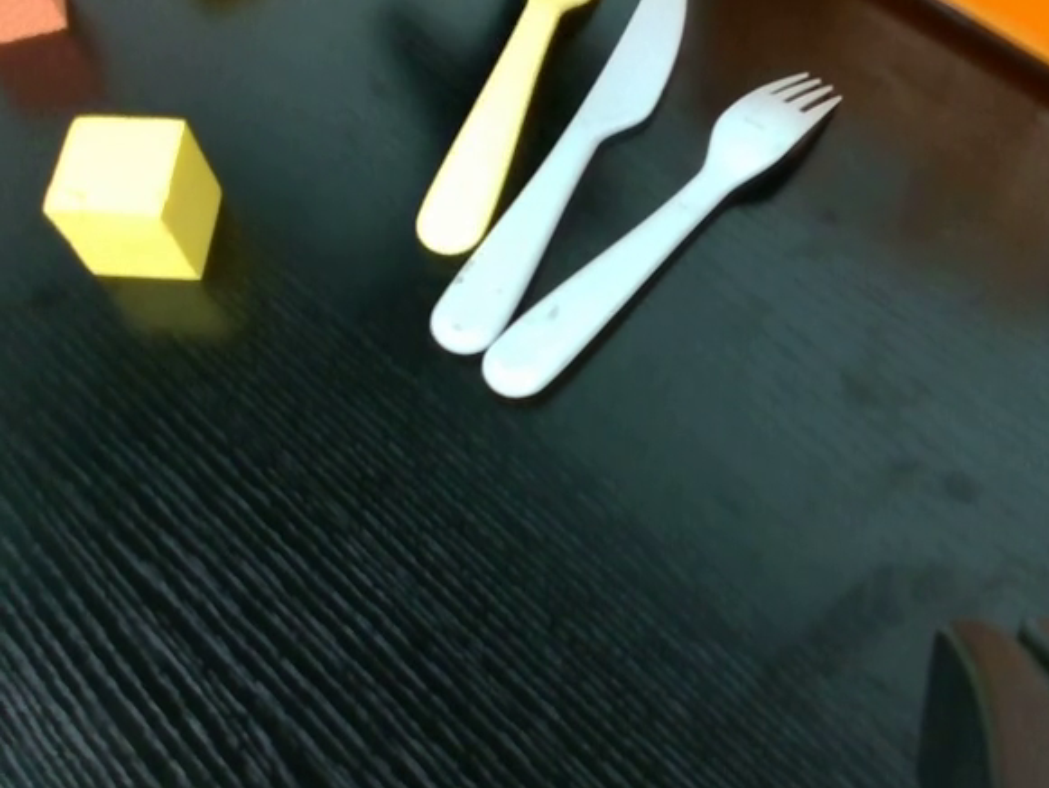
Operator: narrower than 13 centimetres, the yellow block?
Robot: Yes.
